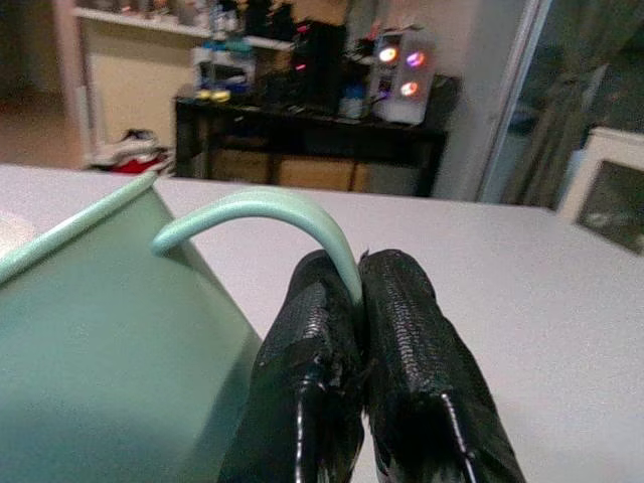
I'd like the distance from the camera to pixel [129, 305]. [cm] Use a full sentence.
Measured from the camera, pixel [129, 305] is 8.2 centimetres away.
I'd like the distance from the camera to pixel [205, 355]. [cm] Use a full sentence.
Measured from the camera, pixel [205, 355] is 9.5 centimetres away.
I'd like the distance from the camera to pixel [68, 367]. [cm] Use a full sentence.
Measured from the camera, pixel [68, 367] is 7.3 centimetres away.
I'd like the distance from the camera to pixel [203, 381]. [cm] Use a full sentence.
Measured from the camera, pixel [203, 381] is 9.4 centimetres away.
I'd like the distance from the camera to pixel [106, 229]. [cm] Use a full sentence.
Measured from the camera, pixel [106, 229] is 8.0 centimetres away.
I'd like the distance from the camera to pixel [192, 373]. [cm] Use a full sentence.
Measured from the camera, pixel [192, 373] is 9.1 centimetres away.
